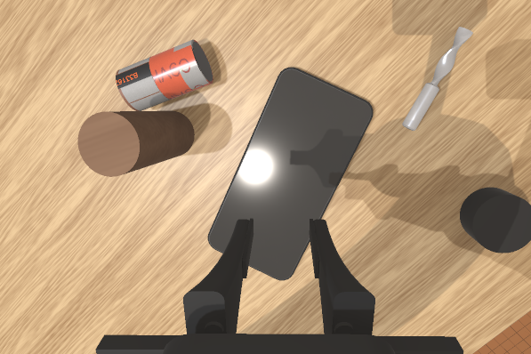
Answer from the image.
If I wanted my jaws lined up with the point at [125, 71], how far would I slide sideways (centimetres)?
Estimate: 11.2 centimetres to the left.
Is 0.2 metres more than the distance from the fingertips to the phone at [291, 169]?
Yes
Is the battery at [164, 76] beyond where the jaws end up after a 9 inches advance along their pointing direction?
No
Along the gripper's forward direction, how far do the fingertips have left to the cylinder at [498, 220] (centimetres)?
Estimated 7.3 centimetres.
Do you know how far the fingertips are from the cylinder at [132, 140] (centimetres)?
That's about 9.8 centimetres.
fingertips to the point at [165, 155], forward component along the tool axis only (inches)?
3.2 inches.
